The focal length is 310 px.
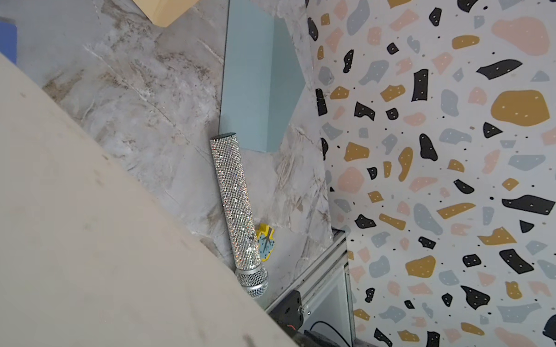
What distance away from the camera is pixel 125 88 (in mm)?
320

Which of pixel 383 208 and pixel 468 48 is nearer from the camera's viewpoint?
pixel 468 48

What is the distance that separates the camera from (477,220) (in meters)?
0.639

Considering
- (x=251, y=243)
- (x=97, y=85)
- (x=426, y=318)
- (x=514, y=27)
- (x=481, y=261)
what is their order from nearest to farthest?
1. (x=97, y=85)
2. (x=251, y=243)
3. (x=514, y=27)
4. (x=481, y=261)
5. (x=426, y=318)

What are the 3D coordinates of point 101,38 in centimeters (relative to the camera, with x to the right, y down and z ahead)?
(-18.8, -13.6, 29.4)

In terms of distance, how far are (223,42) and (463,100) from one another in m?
0.411

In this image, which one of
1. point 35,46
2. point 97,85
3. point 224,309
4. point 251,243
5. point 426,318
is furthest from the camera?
point 426,318

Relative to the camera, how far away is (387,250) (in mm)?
740

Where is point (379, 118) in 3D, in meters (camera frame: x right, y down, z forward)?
(0.190, -0.103, 0.661)

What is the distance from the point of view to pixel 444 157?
2.069ft

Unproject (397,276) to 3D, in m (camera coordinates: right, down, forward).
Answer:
(0.242, 0.204, 0.747)

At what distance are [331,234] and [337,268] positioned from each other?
7.4 centimetres

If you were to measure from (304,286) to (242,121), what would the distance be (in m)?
0.337

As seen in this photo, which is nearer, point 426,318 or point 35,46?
point 35,46

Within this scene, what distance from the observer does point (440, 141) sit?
62.5 centimetres

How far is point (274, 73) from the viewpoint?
20.79 inches

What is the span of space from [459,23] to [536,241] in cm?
35.1

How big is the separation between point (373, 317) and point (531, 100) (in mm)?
517

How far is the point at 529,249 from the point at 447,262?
120mm

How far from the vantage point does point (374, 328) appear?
2.678ft

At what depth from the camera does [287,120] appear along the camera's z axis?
0.522 m

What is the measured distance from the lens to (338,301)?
2.532 ft

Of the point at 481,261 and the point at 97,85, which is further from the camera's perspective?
the point at 481,261
